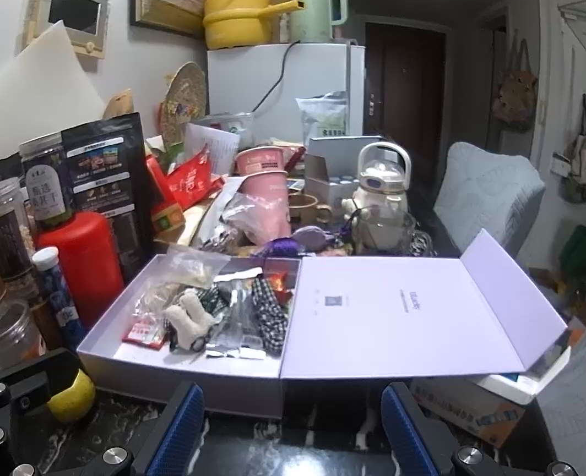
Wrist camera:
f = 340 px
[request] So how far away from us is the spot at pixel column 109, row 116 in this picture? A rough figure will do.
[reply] 445mm
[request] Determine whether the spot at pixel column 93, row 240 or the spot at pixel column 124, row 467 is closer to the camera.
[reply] the spot at pixel column 124, row 467
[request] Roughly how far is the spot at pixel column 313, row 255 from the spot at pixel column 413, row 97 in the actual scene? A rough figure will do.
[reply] 3693mm
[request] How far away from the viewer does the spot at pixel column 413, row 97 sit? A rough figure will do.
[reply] 3486mm
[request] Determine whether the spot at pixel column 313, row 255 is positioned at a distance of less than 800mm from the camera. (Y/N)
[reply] Y
